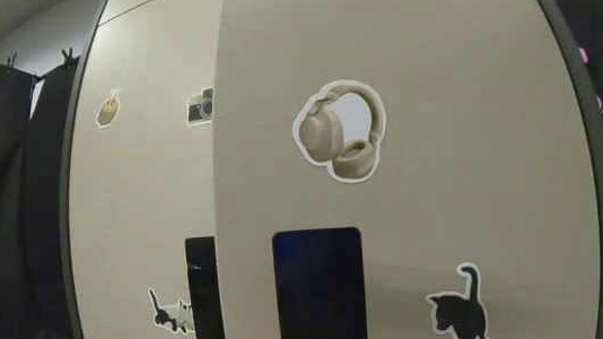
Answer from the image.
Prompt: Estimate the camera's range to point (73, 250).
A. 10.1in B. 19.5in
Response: A

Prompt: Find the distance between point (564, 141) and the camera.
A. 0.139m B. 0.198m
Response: A

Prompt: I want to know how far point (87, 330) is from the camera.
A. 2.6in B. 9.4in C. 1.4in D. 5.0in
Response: B

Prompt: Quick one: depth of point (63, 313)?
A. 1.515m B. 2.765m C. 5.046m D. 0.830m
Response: D

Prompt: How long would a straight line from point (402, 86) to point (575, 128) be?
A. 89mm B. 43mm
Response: A

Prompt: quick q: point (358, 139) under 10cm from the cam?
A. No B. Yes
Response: A

